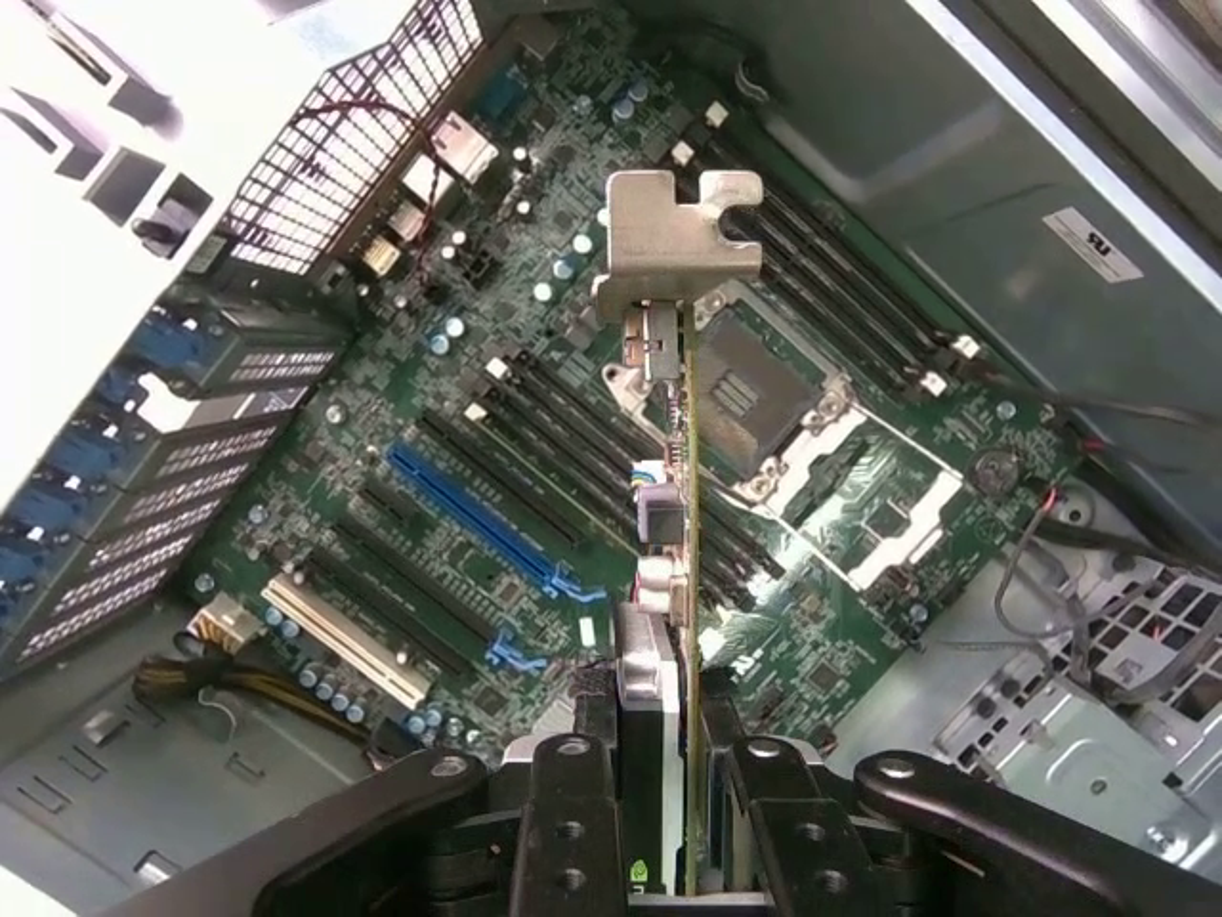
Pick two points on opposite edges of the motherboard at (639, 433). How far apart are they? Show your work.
Actual span ≈ 30.8 cm
Endpoints: (399, 722), (835, 198)
Span in the image = √((835 - 399)² + (722 - 198)²) = 682 px
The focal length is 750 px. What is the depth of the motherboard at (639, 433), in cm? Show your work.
Distance from the camera = focal length × actual span / span in the image = 750 × 30.8 / 682 = 33.9 cm
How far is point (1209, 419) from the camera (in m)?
0.25
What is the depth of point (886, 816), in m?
0.10
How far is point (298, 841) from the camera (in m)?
0.09
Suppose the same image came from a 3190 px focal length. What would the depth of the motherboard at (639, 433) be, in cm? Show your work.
Distance from the camera = focal length × actual span / span in the image = 3190 × 30.8 / 682 = 144.1 cm
